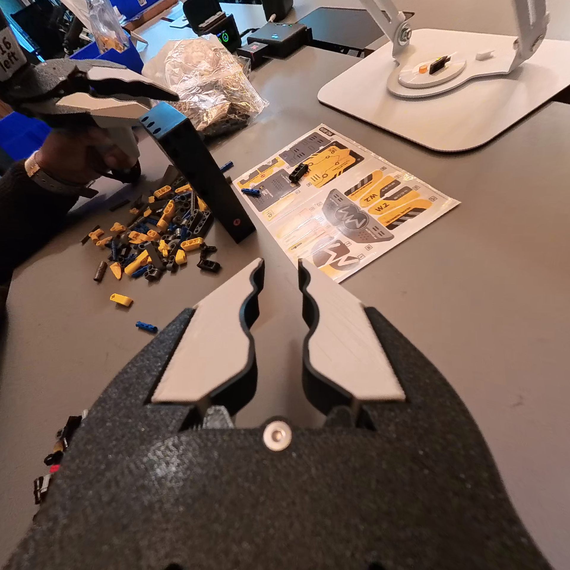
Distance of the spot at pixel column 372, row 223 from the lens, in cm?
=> 19.6 cm.
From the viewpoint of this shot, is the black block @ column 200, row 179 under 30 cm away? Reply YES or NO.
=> YES.
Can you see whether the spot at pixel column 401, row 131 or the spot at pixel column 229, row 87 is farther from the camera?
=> The spot at pixel column 229, row 87.
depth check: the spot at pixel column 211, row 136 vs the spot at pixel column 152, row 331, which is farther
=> The spot at pixel column 211, row 136.
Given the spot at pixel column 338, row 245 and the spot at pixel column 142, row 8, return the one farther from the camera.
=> The spot at pixel column 142, row 8.
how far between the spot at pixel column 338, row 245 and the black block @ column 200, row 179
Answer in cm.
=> 11.7 cm.
